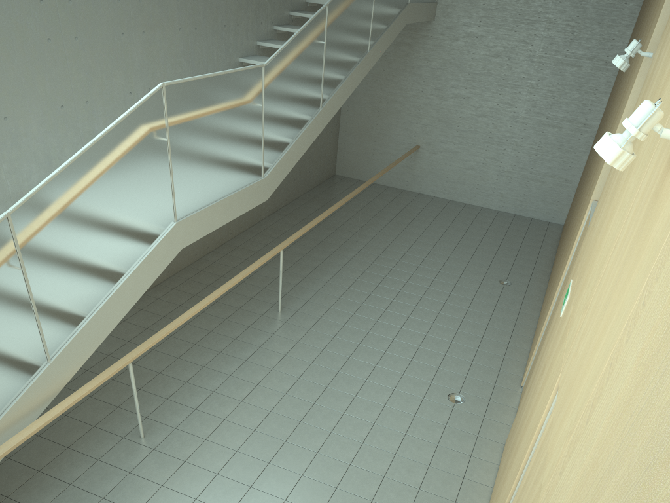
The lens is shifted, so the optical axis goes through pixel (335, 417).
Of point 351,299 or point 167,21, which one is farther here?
point 351,299

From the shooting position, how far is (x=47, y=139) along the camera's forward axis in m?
5.05

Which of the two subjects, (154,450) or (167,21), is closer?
(154,450)

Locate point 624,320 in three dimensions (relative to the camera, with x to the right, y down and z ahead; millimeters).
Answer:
(798, -268, 1532)

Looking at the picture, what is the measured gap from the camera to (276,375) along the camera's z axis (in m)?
5.92

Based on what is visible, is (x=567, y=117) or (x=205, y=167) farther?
(x=567, y=117)

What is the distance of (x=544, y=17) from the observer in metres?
8.90

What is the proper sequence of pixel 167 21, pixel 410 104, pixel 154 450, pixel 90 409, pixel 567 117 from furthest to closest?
pixel 410 104 → pixel 567 117 → pixel 167 21 → pixel 90 409 → pixel 154 450

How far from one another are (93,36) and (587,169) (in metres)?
6.38

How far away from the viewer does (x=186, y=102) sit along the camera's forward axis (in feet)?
14.2

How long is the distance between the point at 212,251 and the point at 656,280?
7634 millimetres

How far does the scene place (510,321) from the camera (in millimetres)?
7323

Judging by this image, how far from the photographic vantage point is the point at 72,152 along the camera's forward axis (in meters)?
5.35

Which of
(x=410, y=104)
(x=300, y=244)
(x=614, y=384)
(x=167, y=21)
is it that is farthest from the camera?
(x=410, y=104)

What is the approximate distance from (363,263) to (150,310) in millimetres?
3259

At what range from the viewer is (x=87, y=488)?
4.48 meters

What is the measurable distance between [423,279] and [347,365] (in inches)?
104

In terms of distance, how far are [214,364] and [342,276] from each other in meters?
2.81

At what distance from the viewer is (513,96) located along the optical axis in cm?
966

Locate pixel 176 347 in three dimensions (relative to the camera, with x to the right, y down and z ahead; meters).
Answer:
(-1.75, -0.78, 6.15)

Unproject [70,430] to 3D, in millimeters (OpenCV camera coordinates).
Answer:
(-2371, 112, 4979)

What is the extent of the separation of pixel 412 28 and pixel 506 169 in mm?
2913

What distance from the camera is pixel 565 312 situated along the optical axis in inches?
139
